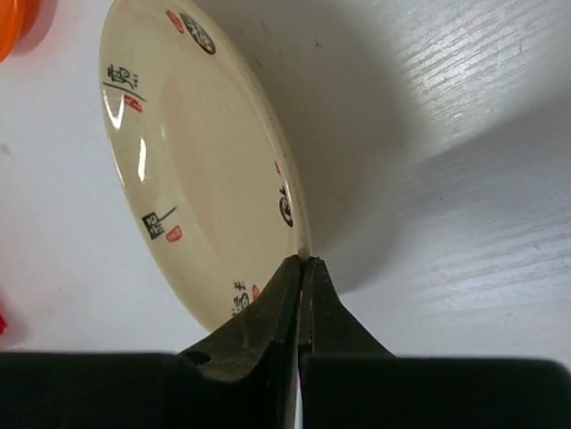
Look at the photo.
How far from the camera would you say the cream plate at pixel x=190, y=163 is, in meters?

About 0.225 m.

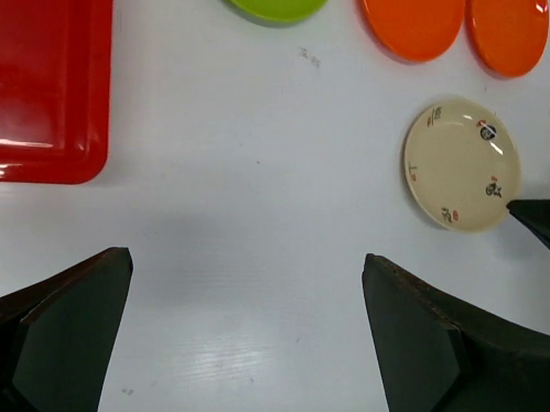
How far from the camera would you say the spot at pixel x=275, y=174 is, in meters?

About 0.402 m.

